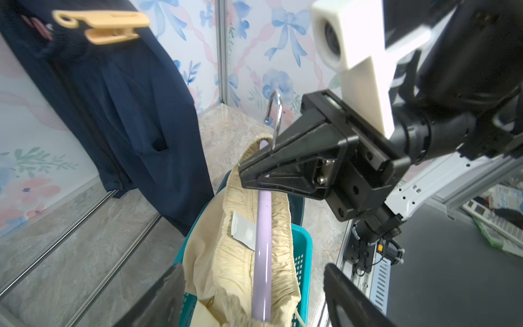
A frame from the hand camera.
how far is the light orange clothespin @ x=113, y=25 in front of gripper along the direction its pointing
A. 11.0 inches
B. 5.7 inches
B. 5.7 inches

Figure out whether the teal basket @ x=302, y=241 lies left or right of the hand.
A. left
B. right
B. right

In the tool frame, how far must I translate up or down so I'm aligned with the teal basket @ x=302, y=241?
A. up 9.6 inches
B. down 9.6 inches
B. down 9.6 inches

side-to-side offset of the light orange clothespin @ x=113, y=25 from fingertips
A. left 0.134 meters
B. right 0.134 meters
A. left 0.134 meters

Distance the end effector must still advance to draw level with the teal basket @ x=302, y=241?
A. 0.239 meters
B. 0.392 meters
A. 0.239 meters

